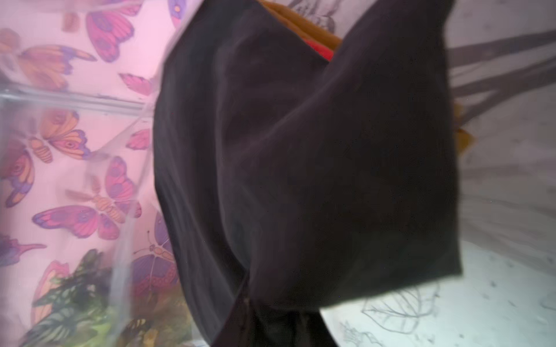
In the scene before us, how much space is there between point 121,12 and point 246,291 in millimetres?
485

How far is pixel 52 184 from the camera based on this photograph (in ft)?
1.549

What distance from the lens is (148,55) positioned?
443 mm

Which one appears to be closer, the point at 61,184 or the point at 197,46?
the point at 197,46

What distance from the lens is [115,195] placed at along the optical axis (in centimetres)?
53.9

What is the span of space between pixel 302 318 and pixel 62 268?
65.1 centimetres

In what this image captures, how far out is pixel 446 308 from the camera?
114mm

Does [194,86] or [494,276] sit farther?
[194,86]

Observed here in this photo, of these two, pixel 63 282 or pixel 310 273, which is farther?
pixel 63 282

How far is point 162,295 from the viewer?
0.461 metres

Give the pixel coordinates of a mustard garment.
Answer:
(301,24)

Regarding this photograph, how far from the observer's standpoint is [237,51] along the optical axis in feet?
0.447

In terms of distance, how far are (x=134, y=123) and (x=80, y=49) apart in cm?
22.5

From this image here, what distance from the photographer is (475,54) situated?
0.103 m

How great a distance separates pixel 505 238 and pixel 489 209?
1.4cm

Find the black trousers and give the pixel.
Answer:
(301,165)

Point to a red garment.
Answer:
(318, 49)

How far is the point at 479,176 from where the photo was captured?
0.102 m

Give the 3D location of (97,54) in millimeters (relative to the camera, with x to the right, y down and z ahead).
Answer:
(-380, -233, 419)

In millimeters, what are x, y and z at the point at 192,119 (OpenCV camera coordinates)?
(-70, -41, 169)
